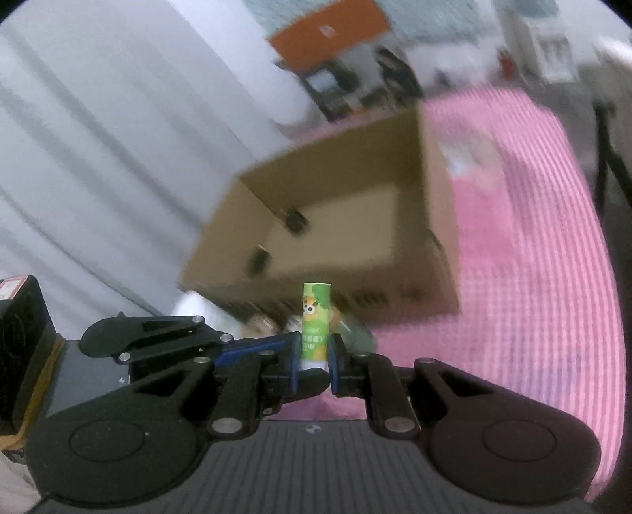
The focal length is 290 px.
How much distance lies between the surface at [271, 319] and the surface at [339, 90], point to point? I need it in cm.

Approximately 108cm

I'd like the distance from the camera to the surface at [276, 236]. I need it in cm.

Approximately 48cm

How far from the surface at [540, 341] is the surface at [276, 236]? I need it in cm.

Approximately 40cm

Let me know the depth of the surface at [508, 82]. I need it in cm.

Approximately 107cm

Give me the depth of the surface at [107, 357]. I need it in cm.

Approximately 12cm

Find the distance between the surface at [271, 319] and the camera. I need it in cm.

Approximately 31cm

